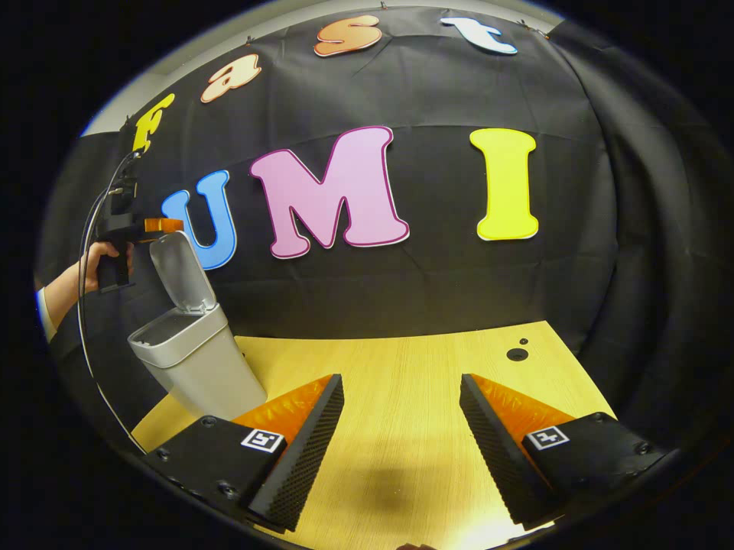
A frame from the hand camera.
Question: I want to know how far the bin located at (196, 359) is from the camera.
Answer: It's 36.0 cm away.

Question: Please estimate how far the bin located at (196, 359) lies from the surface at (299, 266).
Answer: Somewhere around 37.5 cm.

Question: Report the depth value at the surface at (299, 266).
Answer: 63.8 cm or so.

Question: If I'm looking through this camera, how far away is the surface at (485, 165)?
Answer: Around 46.5 cm.

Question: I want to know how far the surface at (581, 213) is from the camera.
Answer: Depth: 45.8 cm.

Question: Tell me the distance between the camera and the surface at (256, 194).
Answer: Depth: 56.9 cm.

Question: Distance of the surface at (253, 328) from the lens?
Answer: About 78.0 cm.

